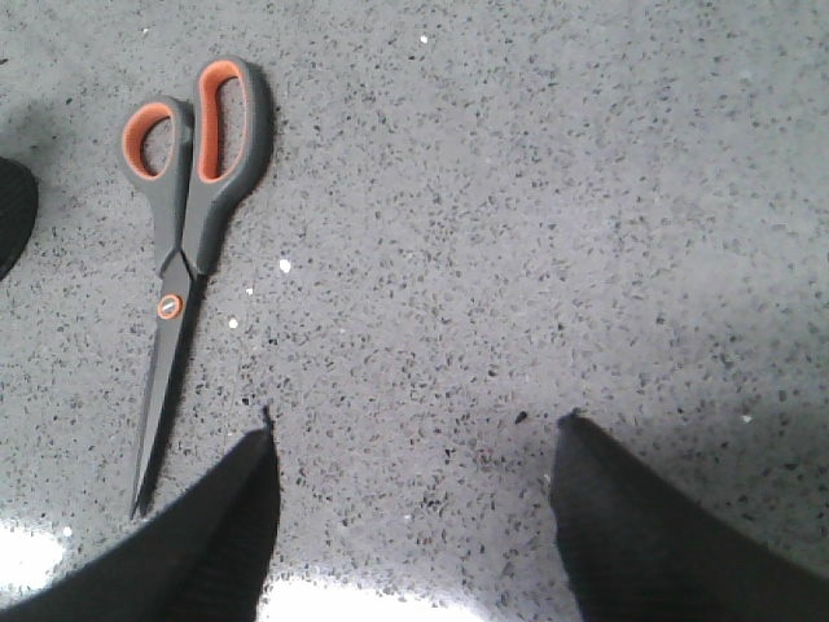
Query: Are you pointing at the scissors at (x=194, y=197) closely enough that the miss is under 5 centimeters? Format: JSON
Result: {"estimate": false}
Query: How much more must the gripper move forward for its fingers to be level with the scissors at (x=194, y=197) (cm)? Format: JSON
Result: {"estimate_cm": 17.5}
